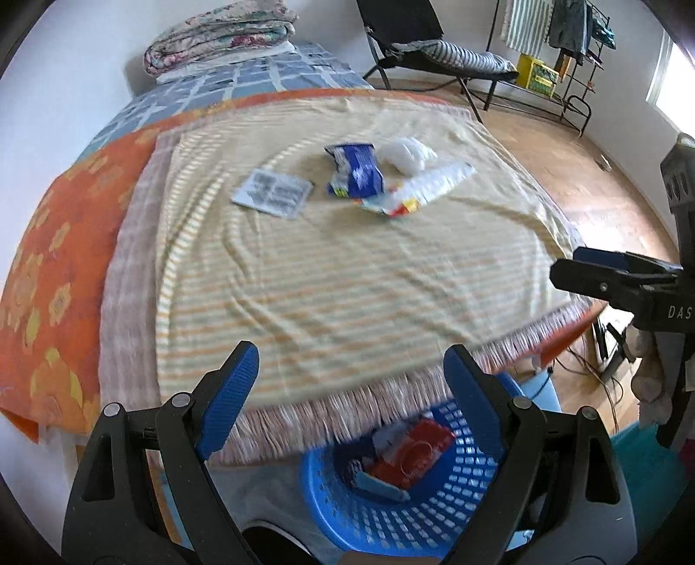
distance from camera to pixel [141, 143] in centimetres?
39.0
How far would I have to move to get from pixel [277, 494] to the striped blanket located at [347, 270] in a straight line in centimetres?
36.1
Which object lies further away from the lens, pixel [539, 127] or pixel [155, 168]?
pixel [539, 127]
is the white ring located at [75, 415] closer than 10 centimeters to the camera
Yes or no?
Can't see any white ring.
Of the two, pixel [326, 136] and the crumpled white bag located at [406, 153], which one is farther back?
pixel [326, 136]
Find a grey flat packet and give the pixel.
[273, 192]
